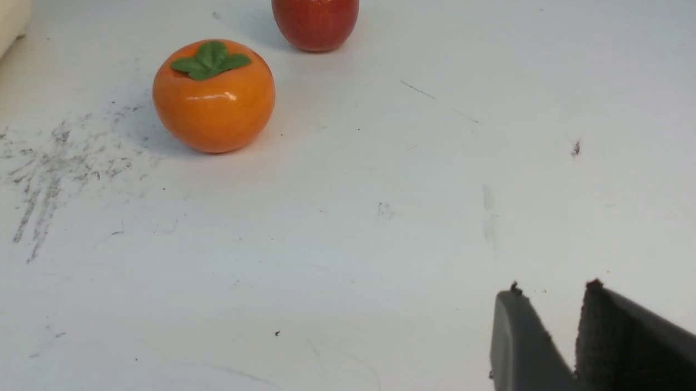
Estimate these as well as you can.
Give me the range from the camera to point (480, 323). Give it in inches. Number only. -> 9.9
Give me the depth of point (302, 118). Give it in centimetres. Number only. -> 39.5
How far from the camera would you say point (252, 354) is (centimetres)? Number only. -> 24.3
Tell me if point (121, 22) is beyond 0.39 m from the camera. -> yep
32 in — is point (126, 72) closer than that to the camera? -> yep
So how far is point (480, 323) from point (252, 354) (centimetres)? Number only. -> 11.4
